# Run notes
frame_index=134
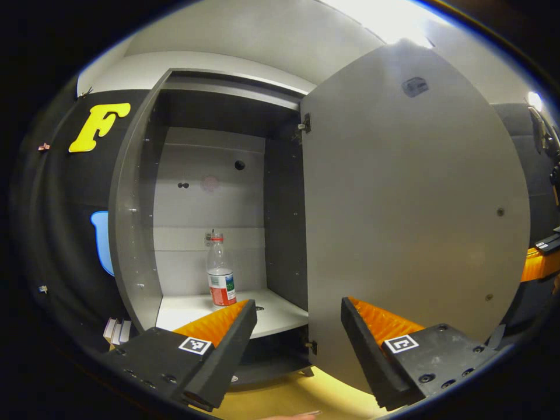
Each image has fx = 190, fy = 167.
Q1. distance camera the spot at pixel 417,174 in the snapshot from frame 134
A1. approx. 0.185 m

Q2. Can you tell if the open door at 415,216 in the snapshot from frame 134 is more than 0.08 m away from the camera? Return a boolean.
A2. true

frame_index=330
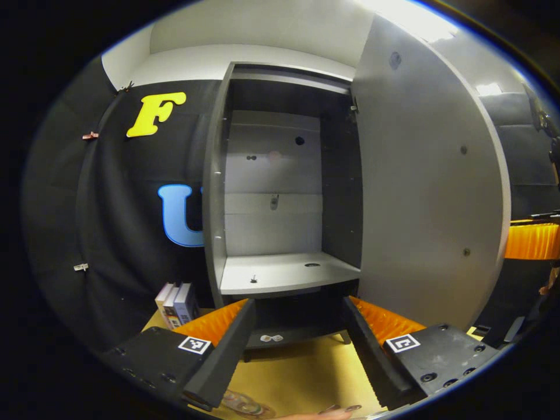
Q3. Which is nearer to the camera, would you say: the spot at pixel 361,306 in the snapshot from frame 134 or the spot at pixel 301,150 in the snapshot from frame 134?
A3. the spot at pixel 361,306 in the snapshot from frame 134

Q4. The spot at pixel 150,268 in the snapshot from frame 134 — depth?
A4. approx. 0.383 m

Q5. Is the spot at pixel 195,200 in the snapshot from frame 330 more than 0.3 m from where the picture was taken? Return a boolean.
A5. true

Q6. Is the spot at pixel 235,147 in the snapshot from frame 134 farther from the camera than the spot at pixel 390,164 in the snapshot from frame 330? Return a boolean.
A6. true

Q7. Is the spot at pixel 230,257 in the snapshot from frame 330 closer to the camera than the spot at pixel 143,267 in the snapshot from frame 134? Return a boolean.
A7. false

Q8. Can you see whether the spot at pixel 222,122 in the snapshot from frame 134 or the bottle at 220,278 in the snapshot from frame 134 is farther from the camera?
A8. the spot at pixel 222,122 in the snapshot from frame 134

